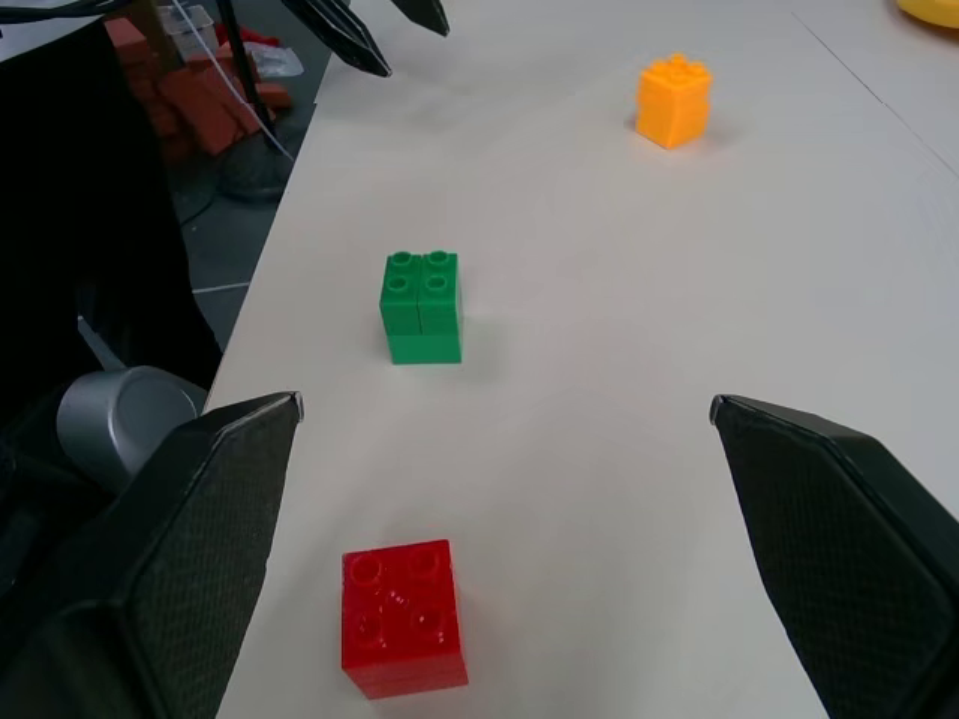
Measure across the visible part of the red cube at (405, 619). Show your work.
Physical size ≈ 2.9 cm
Opposite edges: (341, 628), (456, 613)
Size in the image = sqrt((456 - 341)^2 + (628 - 613)^2) = 116 px
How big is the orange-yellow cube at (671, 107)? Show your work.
Physical size ≈ 5.3 cm
Opposite edges: (668, 147), (677, 55)
Size in the image = sqrt((677 - 668)^2 + (147 - 55)^2) = 92 px
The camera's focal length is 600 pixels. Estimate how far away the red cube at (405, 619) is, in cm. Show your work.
Distance = focal length * physical size / size in the image = 600 * 2.9 / 116 = 15.0 cm
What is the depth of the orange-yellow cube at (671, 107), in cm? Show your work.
Distance = focal length * physical size / size in the image = 600 * 5.3 / 92 = 34.6 cm
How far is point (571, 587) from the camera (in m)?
0.184
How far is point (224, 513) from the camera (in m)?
0.071
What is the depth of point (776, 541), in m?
0.081
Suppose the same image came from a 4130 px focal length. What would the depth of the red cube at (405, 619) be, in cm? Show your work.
Distance = focal length * physical size / size in the image = 4130 * 2.9 / 116 = 103.2 cm
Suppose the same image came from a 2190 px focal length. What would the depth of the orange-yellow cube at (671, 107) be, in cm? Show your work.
Distance = focal length * physical size / size in the image = 2190 * 5.3 / 92 = 126.2 cm
